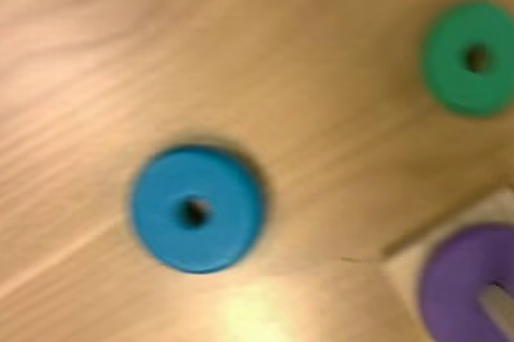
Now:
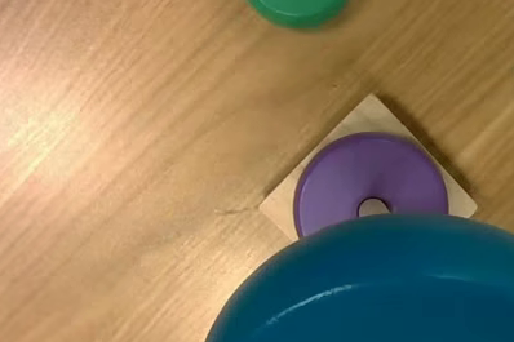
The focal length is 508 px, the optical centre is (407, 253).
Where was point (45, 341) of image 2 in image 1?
[142, 338]
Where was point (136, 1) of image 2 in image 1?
[323, 56]
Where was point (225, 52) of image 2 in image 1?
[387, 117]
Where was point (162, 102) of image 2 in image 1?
[318, 147]
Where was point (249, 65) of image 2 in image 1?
[405, 133]
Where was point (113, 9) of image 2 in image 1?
[300, 57]
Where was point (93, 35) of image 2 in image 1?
[276, 75]
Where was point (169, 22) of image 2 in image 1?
[346, 80]
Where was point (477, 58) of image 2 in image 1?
out of view
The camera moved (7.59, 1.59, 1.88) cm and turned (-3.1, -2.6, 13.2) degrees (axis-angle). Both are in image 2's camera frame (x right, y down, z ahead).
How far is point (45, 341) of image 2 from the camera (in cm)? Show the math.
In image 1: (142, 338)
Lens distortion: small
With the camera's turn undone = (142, 338) rotated by (3.1, 2.6, -13.2) degrees = (195, 362)
Disparity in x = 195 − 45 = 150 px
Pixels from centre = 195 − 407 = -212 px
Depth = (focal length × move right − pixels from centre × move ahead) ÷ disparity = (508 × 7.59 − (-212) × 1.88) ÷ 150 = (3855.72 − (-398.56)) ÷ 150 = 4254.28 ÷ 150 = 28.4 cm
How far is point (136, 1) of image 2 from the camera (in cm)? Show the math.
In image 1: (323, 56)
Lens distortion: small
With the camera's turn undone = (323, 56) rotated by (3.1, 2.6, -13.2) degrees = (298, 48)
Disparity in x = 298 − 136 = 162 px
Pixels from centre = 298 − 407 = -109 px
Depth = (focal length × move right − pixels from centre × move ahead) ÷ disparity = (508 × 7.59 − (-109) × 1.88) ÷ 162 = (3855.72 − (-204.92)) ÷ 162 = 4060.64 ÷ 162 = 25.1 cm
